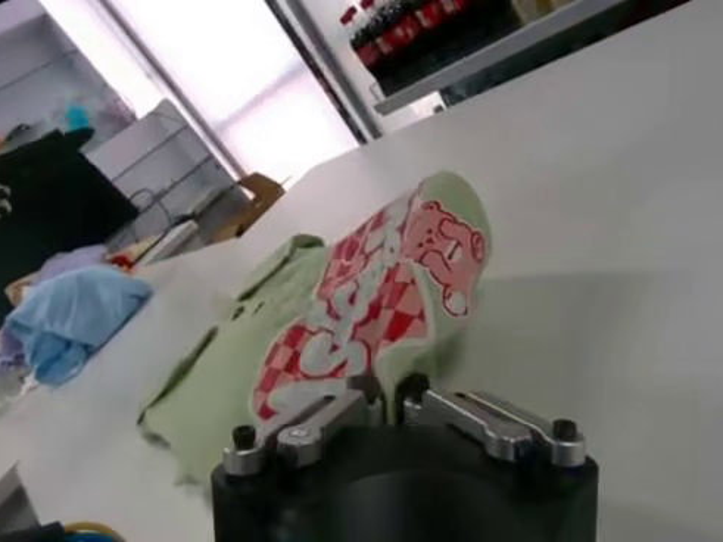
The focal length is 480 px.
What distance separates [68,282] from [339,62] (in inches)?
63.78

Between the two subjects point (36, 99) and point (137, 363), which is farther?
point (36, 99)

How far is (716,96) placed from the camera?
0.913ft

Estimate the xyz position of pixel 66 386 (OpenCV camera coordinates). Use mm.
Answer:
(-443, 174, 734)

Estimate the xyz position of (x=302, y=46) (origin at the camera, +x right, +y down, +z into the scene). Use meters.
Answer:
(-0.149, -0.570, 1.228)

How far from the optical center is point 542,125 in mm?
402

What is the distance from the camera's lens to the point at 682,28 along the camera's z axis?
376 mm

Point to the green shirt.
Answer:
(343, 296)

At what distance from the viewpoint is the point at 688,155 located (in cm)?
25.4

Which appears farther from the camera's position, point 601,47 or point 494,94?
point 494,94

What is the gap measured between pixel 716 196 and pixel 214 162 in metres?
3.266

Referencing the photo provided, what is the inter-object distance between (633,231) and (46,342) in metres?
0.878

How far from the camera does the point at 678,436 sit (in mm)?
153

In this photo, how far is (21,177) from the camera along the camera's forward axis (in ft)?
4.600

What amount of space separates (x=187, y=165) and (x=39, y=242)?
1.785 meters

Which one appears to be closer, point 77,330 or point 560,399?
point 560,399

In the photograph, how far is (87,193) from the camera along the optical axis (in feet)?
4.908

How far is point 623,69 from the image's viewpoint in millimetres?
385
